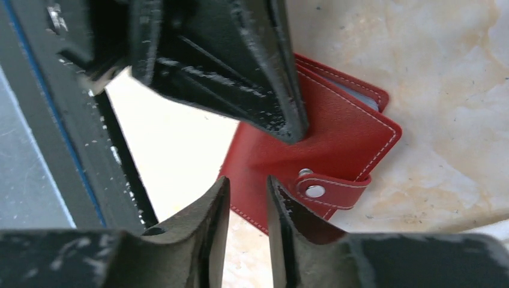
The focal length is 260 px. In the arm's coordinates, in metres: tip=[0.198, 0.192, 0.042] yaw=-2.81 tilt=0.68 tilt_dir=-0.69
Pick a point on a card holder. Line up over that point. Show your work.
Card holder: at (322, 166)
Spot straight below the gripper: (257, 172)
Gap right in the picture ≈ 0.040 m
Gap up in the picture ≈ 0.011 m
Picture right, in the arm's axes = (cos(yaw), sin(yaw)) = (cos(-2.81), sin(-2.81)) = (-0.946, -0.326)
Picture up, in the arm's axes = (-sin(yaw), cos(yaw)) = (0.326, -0.946)
Move = gap right × picture right + gap up × picture up = 0.040 × (-0.946, -0.326) + 0.011 × (0.326, -0.946) = (-0.034, -0.023) m
Goal = tip + move = (0.198, 0.192) + (-0.034, -0.023) = (0.164, 0.169) m
Distance to move = √((-0.034)² + (-0.023)²) = 0.041 m
Lined up before the move (within 0.02 m)? 0.041 ≥ 0.02, so no
